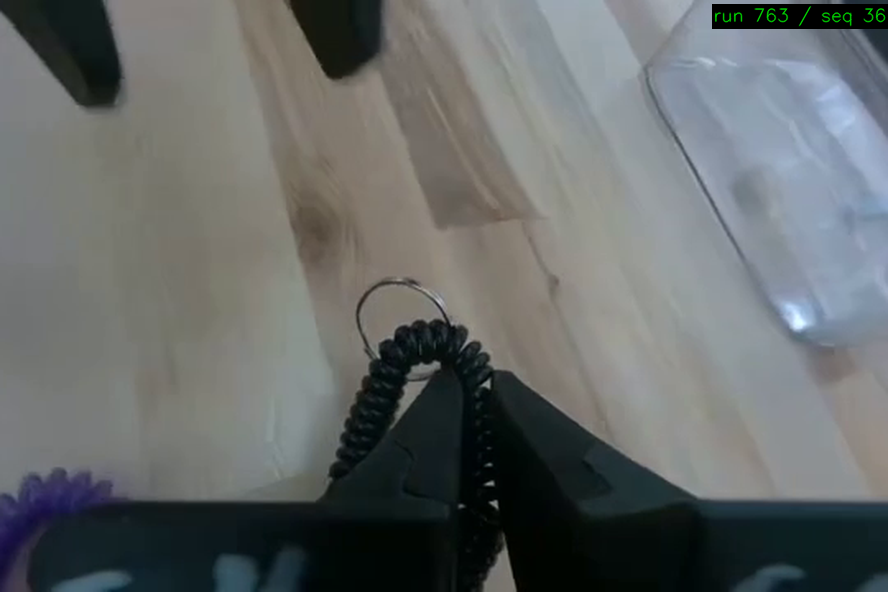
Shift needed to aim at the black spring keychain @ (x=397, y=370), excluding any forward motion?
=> Left 1.6 centimeters, then up 0.2 centimeters
